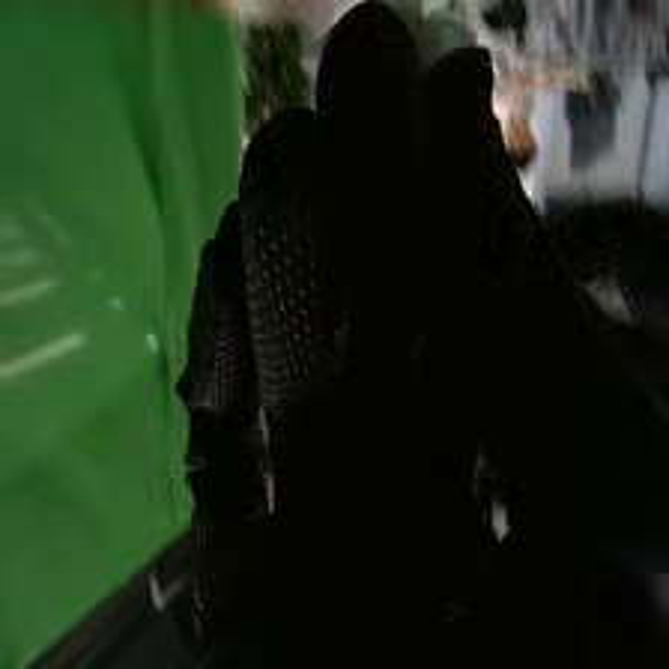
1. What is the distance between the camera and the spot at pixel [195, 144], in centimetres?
The camera is 124.5 centimetres from the spot at pixel [195, 144].
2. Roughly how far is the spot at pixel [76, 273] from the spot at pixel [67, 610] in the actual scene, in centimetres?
Close to 66.4 centimetres.
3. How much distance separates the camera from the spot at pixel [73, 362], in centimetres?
I'd say 107.3 centimetres.
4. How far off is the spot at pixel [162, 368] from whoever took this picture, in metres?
1.284 metres from the camera.
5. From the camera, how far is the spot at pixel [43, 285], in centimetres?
99.1 centimetres or so.
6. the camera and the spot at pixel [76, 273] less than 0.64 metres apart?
No
